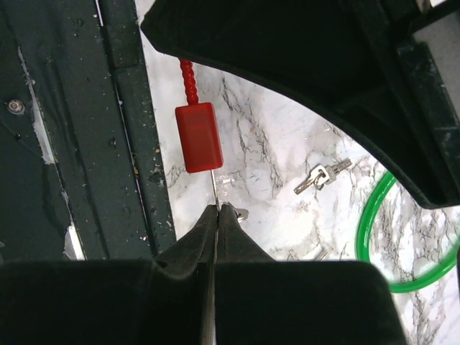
Which one is deeper in the image, the tiny silvery metal key at [323, 175] or the small red plastic lock block? Format: JSON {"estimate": "tiny silvery metal key"}
What is the longest measurement of the small red plastic lock block? (in centimeters) Format: JSON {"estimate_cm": 3.1}
need width of the small red plastic lock block
(in centimeters) Format: JSON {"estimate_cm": 1.8}
